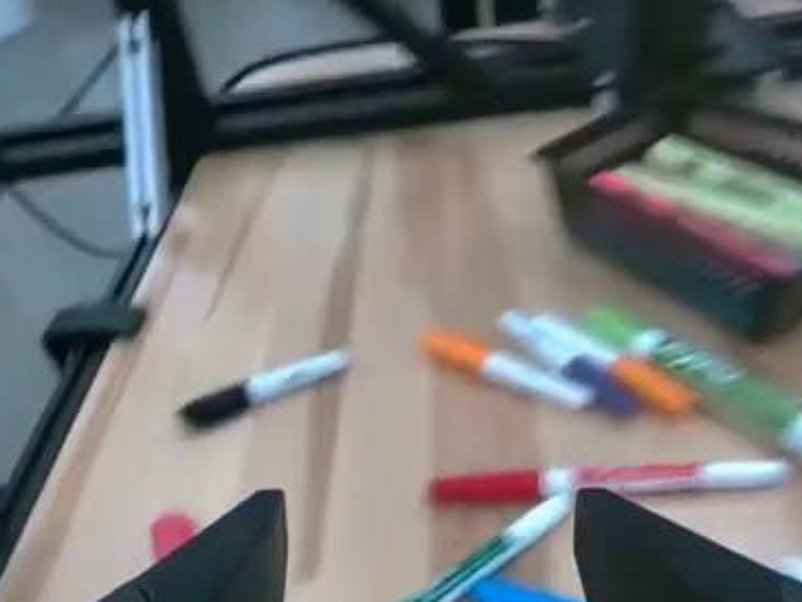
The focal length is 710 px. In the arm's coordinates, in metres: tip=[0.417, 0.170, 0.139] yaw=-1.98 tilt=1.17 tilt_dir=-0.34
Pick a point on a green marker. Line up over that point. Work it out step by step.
Green marker: at (759, 407)
Where the gripper would land: below the picture
Gap right in the picture ≈ 0.128 m
Gap up in the picture ≈ 0.134 m
Picture right, in the arm's axes = (cos(yaw), sin(yaw)) = (cos(-1.98), sin(-1.98)) = (-0.398, -0.917)
Picture up, in the arm's axes = (-sin(yaw), cos(yaw)) = (0.917, -0.398)
Move = gap right · picture right + gap up · picture up = 0.128 · (-0.398, -0.917) + 0.134 · (0.917, -0.398) = (0.072, -0.171) m
Target = tip + move = (0.417, 0.170) + (0.072, -0.171) = (0.489, -0.001) m
Length of the move = √(0.072² + (-0.171)²) = 0.186 m
Lined up before moving (within 0.02 m)? 0.186 ≥ 0.02, so no
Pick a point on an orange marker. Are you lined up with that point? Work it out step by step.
Orange marker: at (671, 398)
Where the gripper would land: below the picture
Gap right in the picture ≈ 0.100 m
Gap up in the picture ≈ 0.149 m
Picture right, in the arm's axes = (cos(yaw), sin(yaw)) = (cos(-1.98), sin(-1.98)) = (-0.398, -0.917)
Picture up, in the arm's axes = (-sin(yaw), cos(yaw)) = (0.917, -0.398)
Move = gap right · picture right + gap up · picture up = 0.100 · (-0.398, -0.917) + 0.149 · (0.917, -0.398) = (0.097, -0.151) m
Target = tip + move = (0.417, 0.170) + (0.097, -0.151) = (0.514, 0.019) m
Length of the move = √(0.097² + (-0.151)²) = 0.179 m
Lined up (within 0.02 m)? 0.179 ≥ 0.02, so no
